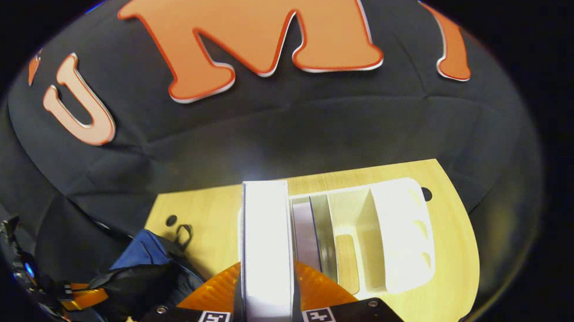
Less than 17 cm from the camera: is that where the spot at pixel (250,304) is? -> Yes
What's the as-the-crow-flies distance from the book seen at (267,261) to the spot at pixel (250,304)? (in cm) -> 3.2 cm
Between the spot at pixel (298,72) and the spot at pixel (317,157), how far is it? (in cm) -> 26.0 cm
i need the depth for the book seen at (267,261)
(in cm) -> 8.8 cm
